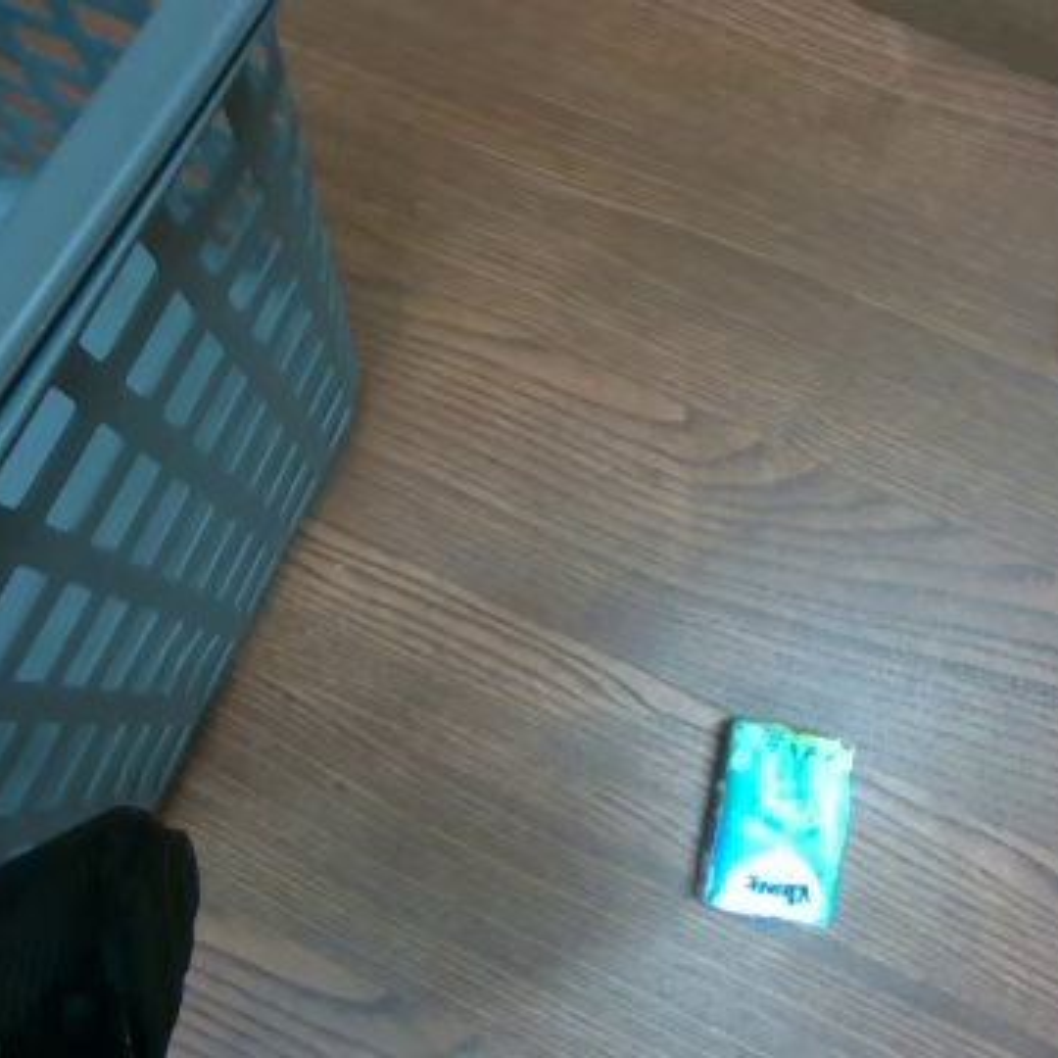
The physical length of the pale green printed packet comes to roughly 7.4cm.
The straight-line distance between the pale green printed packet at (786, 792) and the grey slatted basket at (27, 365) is 30.9cm.
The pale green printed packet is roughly 5.2cm across.
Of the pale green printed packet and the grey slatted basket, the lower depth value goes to the grey slatted basket.
